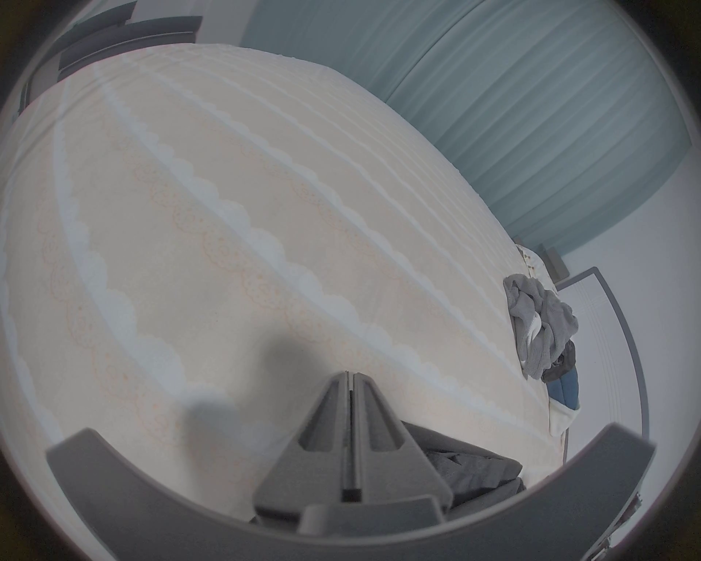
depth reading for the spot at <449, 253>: 0.230 meters
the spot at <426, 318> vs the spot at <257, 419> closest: the spot at <257, 419>
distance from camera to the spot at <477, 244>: 0.335 meters
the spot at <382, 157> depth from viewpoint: 0.257 meters
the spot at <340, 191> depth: 0.160 meters
